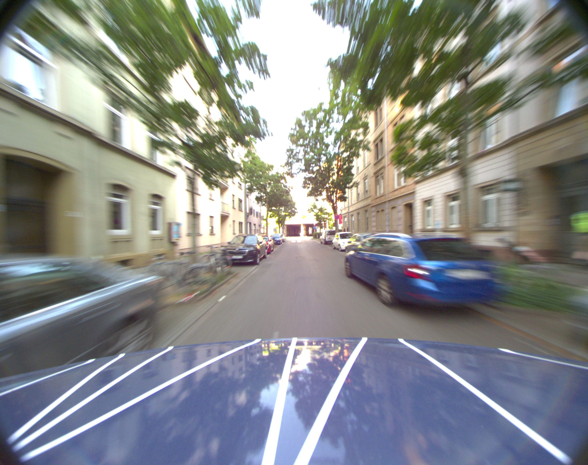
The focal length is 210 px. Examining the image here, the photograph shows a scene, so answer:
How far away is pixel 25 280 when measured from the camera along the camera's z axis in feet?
5.74

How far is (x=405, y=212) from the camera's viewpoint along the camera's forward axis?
52.4 feet

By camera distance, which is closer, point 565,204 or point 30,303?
point 30,303

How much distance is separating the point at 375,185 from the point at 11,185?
2287 centimetres

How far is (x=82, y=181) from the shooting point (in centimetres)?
633

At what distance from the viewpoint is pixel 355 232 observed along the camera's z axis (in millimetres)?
28630

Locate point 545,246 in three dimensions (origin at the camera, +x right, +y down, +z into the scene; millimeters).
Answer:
(8634, 399, 7112)

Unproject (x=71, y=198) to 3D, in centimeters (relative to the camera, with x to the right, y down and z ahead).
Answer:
(-649, -106, 598)

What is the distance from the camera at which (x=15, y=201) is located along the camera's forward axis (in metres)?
6.19

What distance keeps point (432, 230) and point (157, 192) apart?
15.6 meters

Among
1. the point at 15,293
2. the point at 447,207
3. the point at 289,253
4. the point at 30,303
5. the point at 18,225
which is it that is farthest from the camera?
the point at 289,253

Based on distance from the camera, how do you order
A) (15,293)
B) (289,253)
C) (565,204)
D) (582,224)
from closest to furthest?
(15,293)
(582,224)
(565,204)
(289,253)

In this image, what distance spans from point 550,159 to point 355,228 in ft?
72.7

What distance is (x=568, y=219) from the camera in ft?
23.6

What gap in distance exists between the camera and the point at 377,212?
2106 centimetres

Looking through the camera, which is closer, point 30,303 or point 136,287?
point 30,303

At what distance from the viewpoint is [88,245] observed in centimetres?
646

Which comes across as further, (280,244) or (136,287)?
(280,244)

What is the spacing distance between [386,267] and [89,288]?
4454mm

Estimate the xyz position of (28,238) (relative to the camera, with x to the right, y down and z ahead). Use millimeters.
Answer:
(-7801, 98, 6046)

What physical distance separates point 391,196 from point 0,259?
20.4m

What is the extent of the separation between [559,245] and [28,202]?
16.4m

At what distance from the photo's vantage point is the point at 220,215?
60.7 feet
